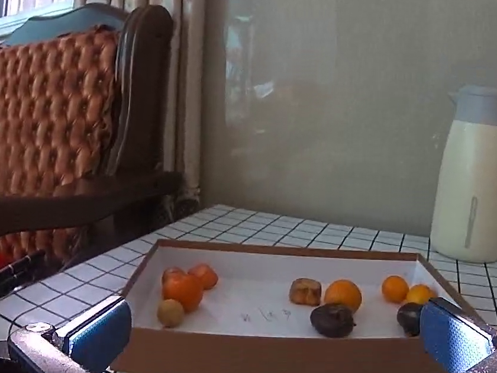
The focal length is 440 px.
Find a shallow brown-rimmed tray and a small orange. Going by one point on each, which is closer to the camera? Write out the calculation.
Shallow brown-rimmed tray: at (229, 344), depth ≈ 32.9 cm
Small orange: at (341, 291), depth ≈ 45.0 cm
Comparison: 32.9 < 45.0
Answer: shallow brown-rimmed tray
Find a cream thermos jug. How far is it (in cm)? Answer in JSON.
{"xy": [473, 214], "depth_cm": 62.5}
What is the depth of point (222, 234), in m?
0.725
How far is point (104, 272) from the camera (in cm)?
52.6
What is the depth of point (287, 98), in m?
0.857
